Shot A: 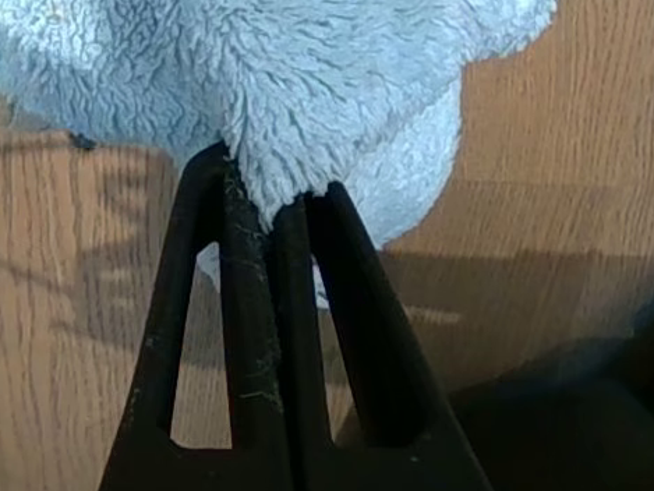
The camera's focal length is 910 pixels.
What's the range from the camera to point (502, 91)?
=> Roughly 20.0 inches.
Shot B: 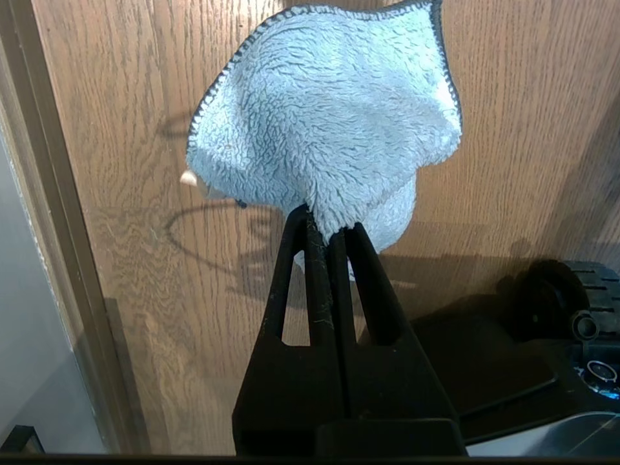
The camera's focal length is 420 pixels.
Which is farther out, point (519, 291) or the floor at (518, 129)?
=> Point (519, 291).
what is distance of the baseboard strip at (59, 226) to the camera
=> Roughly 18.0 inches.
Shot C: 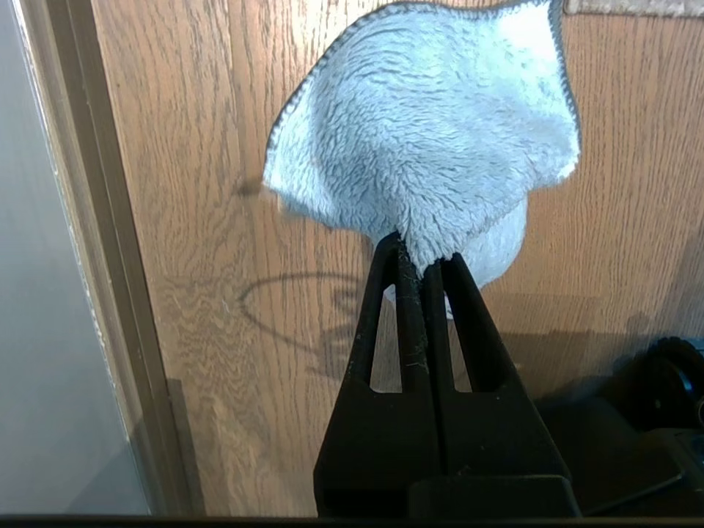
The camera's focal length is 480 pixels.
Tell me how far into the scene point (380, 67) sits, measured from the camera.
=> Roughly 4.9 inches.
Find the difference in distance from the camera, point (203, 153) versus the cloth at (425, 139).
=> Roughly 13.4 inches.
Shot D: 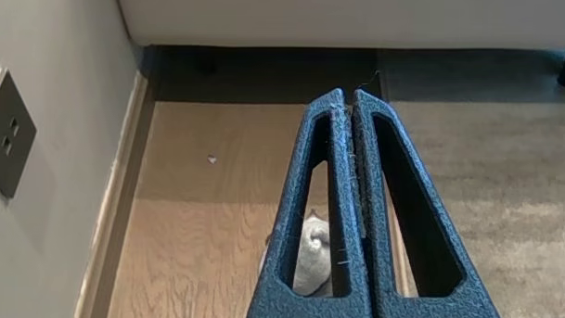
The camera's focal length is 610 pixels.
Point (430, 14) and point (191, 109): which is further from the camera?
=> Point (191, 109).
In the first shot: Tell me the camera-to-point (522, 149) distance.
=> Roughly 20.8 inches.
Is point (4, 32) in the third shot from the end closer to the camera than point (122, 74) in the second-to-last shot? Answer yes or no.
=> Yes.
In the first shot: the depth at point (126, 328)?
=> Roughly 22.2 inches.
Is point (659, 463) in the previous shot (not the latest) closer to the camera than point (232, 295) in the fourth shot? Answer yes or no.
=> Yes.
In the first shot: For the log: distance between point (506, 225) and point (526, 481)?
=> Roughly 5.8 inches.
